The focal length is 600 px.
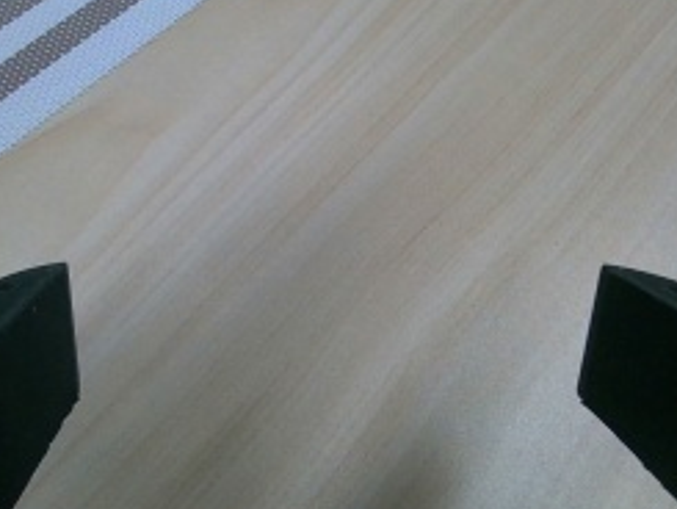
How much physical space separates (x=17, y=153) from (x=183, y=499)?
10.2 cm

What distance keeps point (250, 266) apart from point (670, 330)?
0.093 metres

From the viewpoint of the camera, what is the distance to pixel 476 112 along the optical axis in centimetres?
18.0

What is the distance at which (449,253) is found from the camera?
159 millimetres

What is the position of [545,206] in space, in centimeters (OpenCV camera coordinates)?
(5.5, -1.3, 16.9)

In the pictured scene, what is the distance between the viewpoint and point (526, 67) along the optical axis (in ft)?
0.626

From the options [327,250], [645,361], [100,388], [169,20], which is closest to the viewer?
[645,361]

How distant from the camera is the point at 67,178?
0.155 m

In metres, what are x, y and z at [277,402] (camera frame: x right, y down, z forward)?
(-0.014, 0.034, 0.136)

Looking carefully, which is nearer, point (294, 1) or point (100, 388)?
point (100, 388)

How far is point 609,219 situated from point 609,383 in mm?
82

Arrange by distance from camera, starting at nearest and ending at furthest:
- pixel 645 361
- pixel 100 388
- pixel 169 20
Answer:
pixel 645 361, pixel 100 388, pixel 169 20

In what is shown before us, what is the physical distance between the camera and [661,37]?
203mm

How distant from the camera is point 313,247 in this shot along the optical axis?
0.508ft

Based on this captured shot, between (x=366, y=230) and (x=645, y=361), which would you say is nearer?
(x=645, y=361)

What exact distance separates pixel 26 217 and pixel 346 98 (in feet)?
0.312

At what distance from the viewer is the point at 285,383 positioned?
13.8cm

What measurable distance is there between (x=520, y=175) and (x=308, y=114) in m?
0.062

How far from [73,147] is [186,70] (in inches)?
1.62

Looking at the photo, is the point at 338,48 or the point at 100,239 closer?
the point at 100,239

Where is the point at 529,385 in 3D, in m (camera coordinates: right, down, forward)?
(0.044, 0.031, 0.146)

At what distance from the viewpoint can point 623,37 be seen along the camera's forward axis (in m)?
0.201

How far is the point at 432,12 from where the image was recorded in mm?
197
